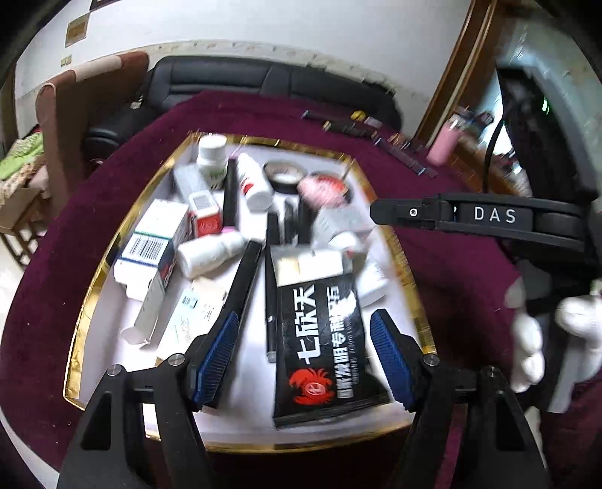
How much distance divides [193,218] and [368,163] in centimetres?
36.0

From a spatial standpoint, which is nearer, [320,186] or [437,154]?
[320,186]

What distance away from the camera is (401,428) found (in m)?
0.125

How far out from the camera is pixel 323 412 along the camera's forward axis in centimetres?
10.3

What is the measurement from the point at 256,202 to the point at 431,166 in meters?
0.588

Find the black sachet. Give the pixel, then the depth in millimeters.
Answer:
[325, 342], 127 millimeters

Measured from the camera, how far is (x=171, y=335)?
12.2cm

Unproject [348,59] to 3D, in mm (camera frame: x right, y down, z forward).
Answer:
(351, -1429, 1210)

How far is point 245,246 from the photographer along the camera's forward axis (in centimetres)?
18.8

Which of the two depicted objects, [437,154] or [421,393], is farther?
[437,154]

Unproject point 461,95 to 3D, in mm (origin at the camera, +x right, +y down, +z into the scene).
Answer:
(1069, -1056, 967)

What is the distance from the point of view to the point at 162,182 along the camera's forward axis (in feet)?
0.611

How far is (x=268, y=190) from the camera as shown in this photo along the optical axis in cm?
22.0

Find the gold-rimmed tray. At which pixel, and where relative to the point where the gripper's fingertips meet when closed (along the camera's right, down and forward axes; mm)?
(112,259), offset (-127, -32, -13)

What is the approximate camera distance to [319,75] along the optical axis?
118.1 cm

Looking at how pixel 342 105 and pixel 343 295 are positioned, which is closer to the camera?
pixel 343 295

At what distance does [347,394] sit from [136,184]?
294 mm

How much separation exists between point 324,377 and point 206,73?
5.268 feet

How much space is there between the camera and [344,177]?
29.7cm
